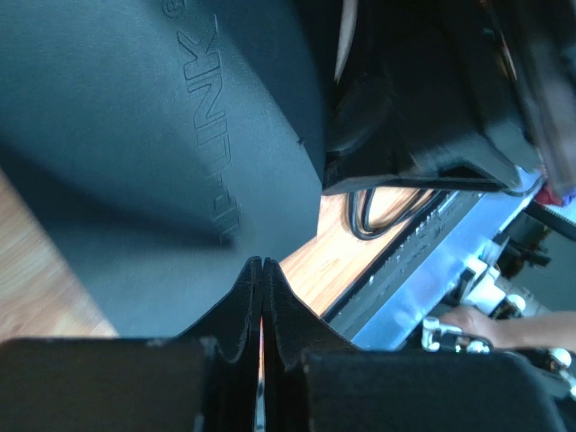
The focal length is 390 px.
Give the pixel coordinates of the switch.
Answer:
(146,135)

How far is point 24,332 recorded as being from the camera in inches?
5.27

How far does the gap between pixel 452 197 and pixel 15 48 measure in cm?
42.4

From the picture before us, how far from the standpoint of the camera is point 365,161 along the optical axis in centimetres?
15.6

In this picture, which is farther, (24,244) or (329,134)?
(329,134)

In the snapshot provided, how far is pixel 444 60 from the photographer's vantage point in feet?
0.38

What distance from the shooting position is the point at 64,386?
0.03 meters

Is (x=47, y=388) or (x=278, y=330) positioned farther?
(x=278, y=330)

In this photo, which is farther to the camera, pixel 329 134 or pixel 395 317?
pixel 395 317

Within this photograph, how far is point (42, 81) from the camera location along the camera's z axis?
0.09 meters

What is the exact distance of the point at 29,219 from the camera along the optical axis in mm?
110

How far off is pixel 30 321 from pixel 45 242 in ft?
0.12

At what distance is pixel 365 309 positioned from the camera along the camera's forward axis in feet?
1.52

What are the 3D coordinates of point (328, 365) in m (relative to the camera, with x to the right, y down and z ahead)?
(0.003, 0.012, 0.032)

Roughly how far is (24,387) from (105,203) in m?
0.10

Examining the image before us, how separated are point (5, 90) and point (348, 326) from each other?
421 mm

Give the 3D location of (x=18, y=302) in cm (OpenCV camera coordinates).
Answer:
(-9.1, 2.9, 12.4)

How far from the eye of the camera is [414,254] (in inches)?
18.37
